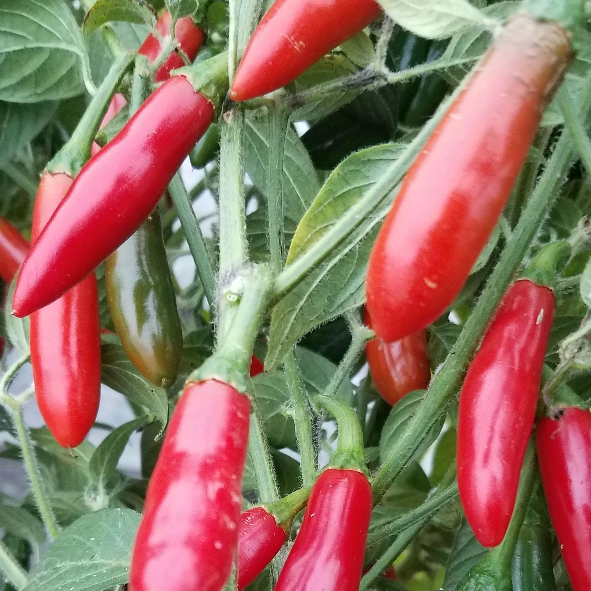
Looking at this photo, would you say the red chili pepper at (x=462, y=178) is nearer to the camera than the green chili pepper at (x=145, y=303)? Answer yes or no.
yes
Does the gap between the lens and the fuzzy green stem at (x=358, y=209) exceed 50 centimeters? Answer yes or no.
no
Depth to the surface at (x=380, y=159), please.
25.8 centimeters
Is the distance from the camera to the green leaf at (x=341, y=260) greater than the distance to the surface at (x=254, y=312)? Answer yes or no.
yes
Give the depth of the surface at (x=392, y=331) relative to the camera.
18.8 centimeters
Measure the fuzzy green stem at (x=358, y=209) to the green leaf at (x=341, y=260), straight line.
3.7 centimeters
